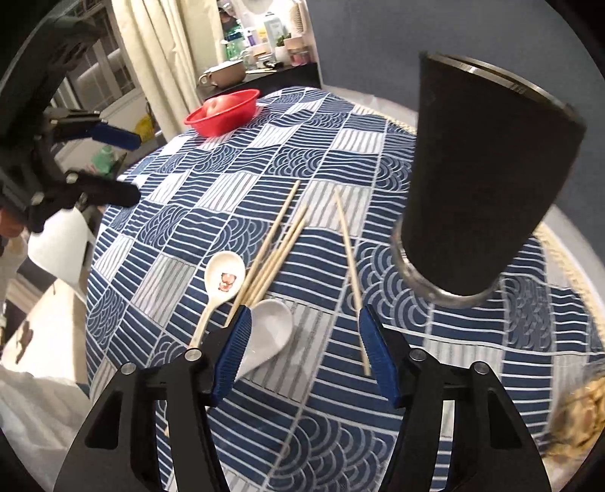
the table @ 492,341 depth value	5 inches
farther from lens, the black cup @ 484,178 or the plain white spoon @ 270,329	the plain white spoon
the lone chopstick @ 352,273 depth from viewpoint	7 inches
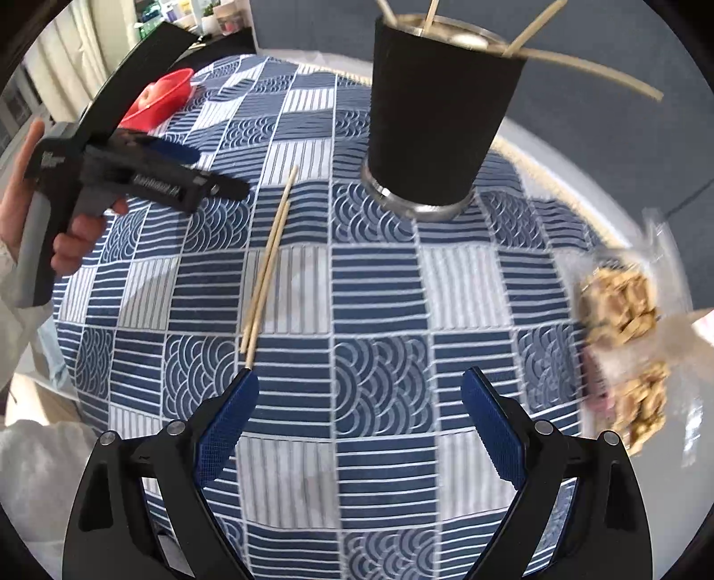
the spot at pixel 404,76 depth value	5 inches
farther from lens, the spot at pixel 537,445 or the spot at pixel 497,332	the spot at pixel 497,332
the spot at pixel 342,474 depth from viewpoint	6 inches
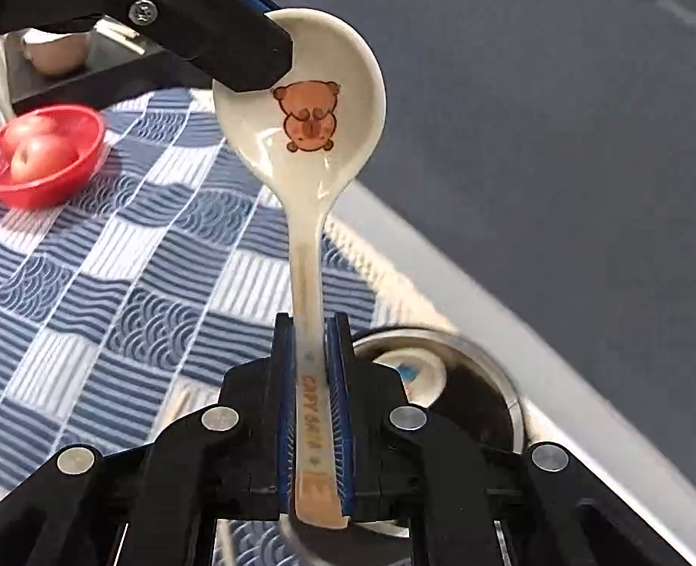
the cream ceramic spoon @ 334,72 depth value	4 inches
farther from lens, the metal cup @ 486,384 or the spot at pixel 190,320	the spot at pixel 190,320
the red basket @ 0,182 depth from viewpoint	17 inches
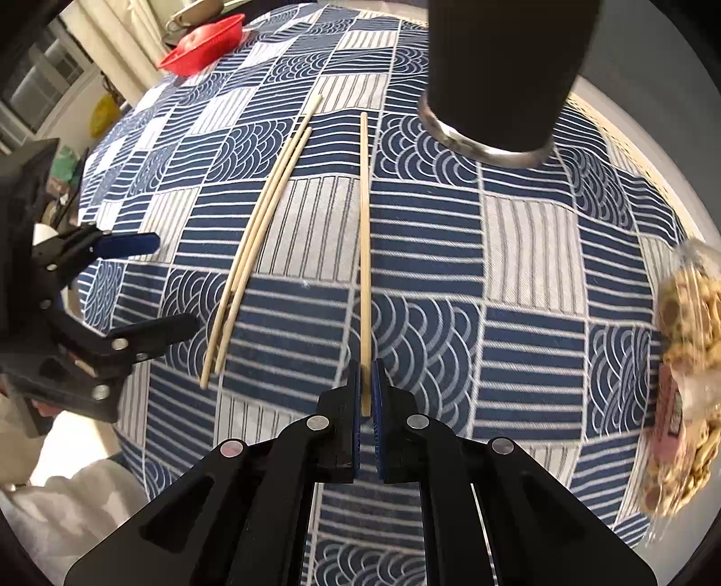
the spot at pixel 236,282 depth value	6 inches
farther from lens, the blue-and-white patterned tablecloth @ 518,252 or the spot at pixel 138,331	the blue-and-white patterned tablecloth @ 518,252
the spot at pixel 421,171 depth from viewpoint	7 inches
